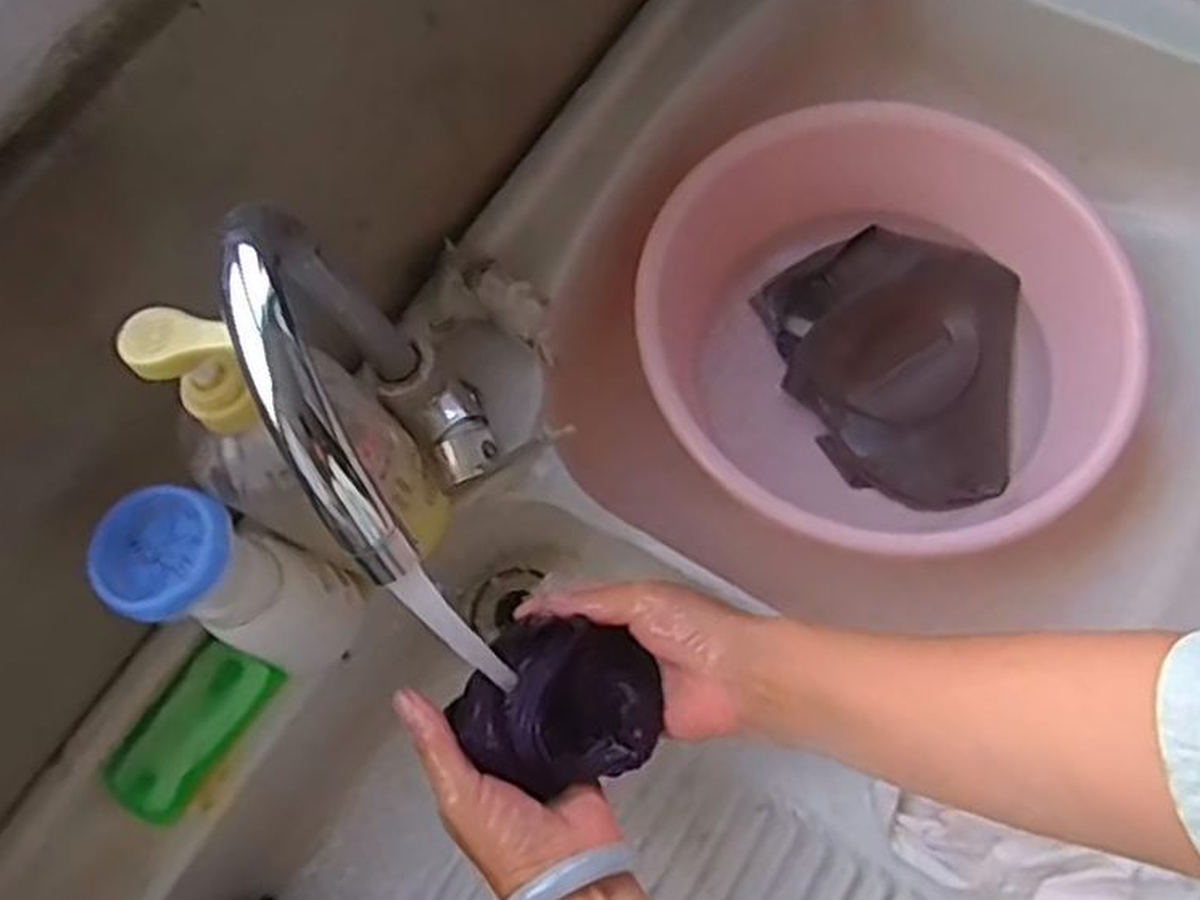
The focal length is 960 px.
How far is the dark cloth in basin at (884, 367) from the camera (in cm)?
79.5
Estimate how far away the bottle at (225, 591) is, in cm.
51.8
